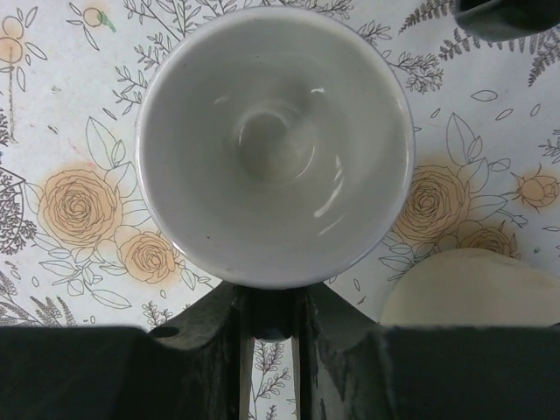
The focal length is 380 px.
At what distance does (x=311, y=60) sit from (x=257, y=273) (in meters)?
0.06

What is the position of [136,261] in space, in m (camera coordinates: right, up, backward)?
(-0.073, -0.026, -0.190)

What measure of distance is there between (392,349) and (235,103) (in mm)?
104

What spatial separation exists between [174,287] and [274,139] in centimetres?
10.2

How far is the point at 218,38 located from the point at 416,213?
0.455ft

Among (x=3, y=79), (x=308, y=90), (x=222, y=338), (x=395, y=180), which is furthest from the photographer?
(x=3, y=79)

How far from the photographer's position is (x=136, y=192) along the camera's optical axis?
18.4 cm

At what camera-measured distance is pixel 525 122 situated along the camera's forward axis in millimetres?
184

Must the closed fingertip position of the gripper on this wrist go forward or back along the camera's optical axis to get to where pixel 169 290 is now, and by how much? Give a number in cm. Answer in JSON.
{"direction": "forward", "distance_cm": 4.4}

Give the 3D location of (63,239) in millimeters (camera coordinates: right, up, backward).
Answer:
(-109, -15, -187)

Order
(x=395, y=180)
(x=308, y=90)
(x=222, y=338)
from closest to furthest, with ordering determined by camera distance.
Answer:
(x=222, y=338) < (x=395, y=180) < (x=308, y=90)

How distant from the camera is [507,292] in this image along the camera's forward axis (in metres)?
0.14

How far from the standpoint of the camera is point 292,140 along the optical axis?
13.3 cm

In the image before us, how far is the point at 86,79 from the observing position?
0.17 meters

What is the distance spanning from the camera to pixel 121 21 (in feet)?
0.56

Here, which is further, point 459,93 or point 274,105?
point 459,93

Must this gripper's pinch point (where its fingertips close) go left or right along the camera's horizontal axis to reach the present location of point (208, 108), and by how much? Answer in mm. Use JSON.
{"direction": "left", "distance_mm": 18}

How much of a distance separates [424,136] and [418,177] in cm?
2.0

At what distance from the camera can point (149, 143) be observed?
3.52 inches

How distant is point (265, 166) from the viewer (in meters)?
0.14

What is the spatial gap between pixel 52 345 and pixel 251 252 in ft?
0.24

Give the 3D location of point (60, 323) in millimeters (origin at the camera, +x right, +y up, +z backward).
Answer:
(-115, -60, -195)

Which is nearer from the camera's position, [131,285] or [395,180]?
[395,180]

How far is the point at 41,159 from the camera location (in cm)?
18.0

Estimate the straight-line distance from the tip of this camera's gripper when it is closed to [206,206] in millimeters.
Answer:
51

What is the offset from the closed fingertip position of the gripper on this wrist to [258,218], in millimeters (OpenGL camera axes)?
(-4, 17, 34)

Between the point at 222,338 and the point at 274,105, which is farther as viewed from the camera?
the point at 274,105
